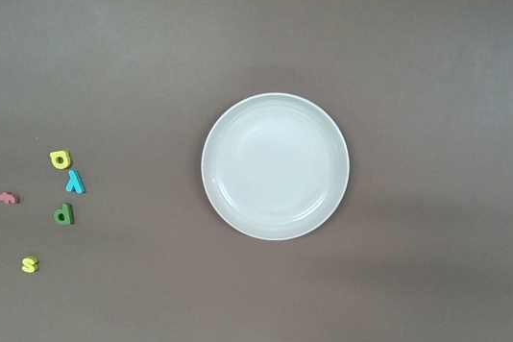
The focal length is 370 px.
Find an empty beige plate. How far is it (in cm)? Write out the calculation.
Pixel: (275, 164)
Opposite edges: (201, 167), (350, 167)
Span in the image = 350 - 201 = 149 px
True span ≈ 20.0 cm
Depth = focal length · true span / span in the image = 370 · 20.0 / 149 = 49.7 cm
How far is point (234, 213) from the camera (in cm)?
53.4
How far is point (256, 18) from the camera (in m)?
0.469
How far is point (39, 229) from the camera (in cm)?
57.3
